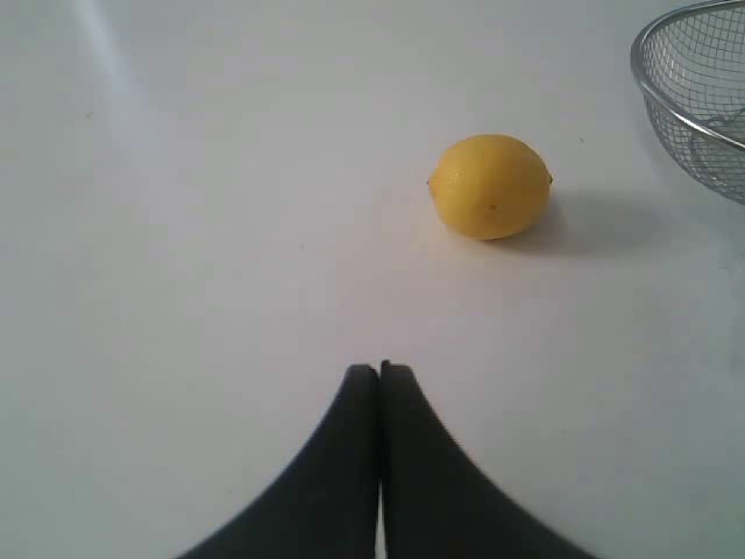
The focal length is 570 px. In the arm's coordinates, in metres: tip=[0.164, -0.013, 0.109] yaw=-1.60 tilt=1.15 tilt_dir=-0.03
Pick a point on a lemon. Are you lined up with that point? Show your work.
Lemon: pixel (489, 188)
Going straight down, the gripper lands: below the picture
Offset right in the picture ≈ 0.056 m
Offset up in the picture ≈ 0.159 m
Picture right, in the arm's axes = (cos(yaw), sin(yaw)) = (cos(-1.60), sin(-1.60)) = (-0.029, -1.000)
Picture up, in the arm's axes = (-sin(yaw), cos(yaw)) = (1.000, -0.029)
Move = offset right × picture right + offset up × picture up = 0.056 × (-0.029, -1.000) + 0.159 × (1.000, -0.029) = (0.157, -0.061) m
Goal = tip + move = (0.164, -0.013) + (0.157, -0.061) = (0.321, -0.074) m
Distance to move = √(0.157² + (-0.061)²) = 0.168 m
Lined up (within 0.02 m)? 0.168 ≥ 0.02, so no
